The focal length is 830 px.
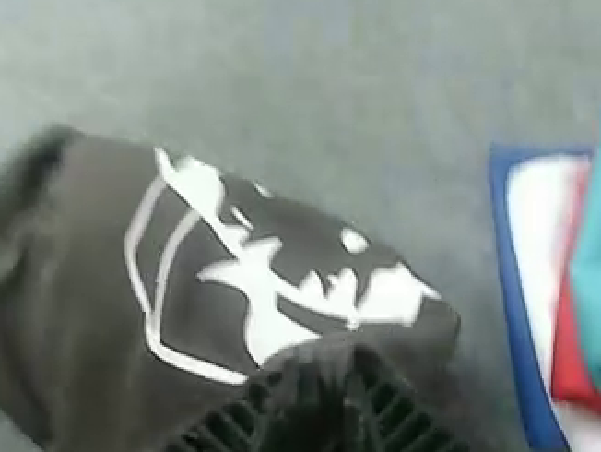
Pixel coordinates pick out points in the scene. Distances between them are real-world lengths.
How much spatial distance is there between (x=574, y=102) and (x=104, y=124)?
22.0cm

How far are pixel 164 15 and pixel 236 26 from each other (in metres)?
0.04

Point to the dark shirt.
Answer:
(124, 310)

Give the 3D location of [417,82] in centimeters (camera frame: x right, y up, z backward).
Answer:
(5.6, 6.9, -39.7)

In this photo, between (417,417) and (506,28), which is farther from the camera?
(506,28)

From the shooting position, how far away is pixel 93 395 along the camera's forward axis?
29.6 cm

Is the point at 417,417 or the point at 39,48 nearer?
the point at 417,417

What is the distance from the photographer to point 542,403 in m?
0.32

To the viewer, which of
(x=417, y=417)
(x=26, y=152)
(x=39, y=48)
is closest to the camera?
(x=417, y=417)

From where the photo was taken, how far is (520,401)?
331 mm

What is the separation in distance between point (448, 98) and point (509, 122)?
3.1 cm

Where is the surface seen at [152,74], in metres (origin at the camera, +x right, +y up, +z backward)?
(-0.070, 0.072, -0.407)

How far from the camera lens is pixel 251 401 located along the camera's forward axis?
0.396ft

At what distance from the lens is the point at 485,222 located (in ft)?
1.20

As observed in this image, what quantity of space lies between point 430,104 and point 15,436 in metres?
0.23

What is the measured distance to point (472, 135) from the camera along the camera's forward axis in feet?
1.26

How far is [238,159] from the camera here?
0.39 metres

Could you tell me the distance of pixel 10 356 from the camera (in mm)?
326
